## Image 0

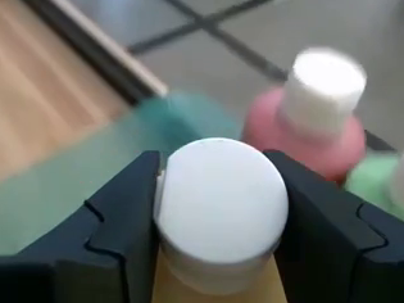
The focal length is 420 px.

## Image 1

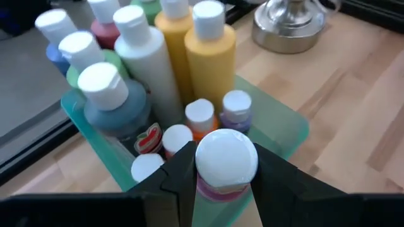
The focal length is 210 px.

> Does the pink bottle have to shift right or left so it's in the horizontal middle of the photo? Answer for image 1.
Right.
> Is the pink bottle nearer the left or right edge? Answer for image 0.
Right.
